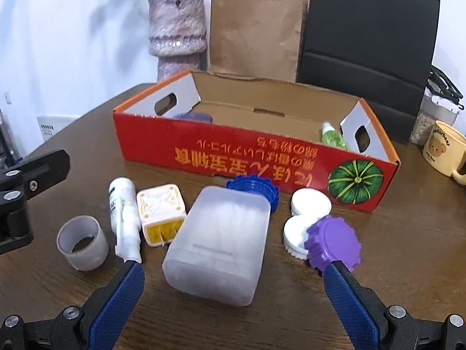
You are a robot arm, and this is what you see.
Q: For a two-finger grasp, how wide is the frosted bottle? A rough figure will do.
A: 6 centimetres
Q: Depth reading at the frosted bottle? A rough figure will do.
A: 15 centimetres
